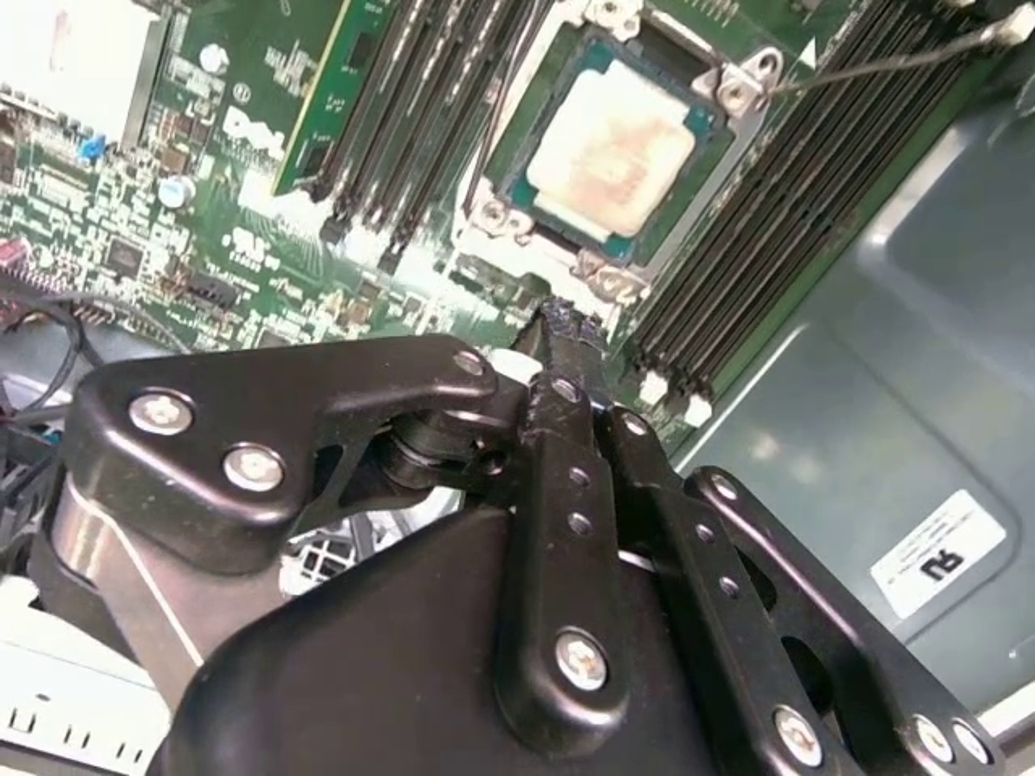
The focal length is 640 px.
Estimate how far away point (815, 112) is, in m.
0.201
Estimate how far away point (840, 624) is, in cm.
9.7
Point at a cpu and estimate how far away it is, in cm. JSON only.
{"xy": [616, 149], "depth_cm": 20.1}
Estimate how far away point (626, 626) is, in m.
0.069
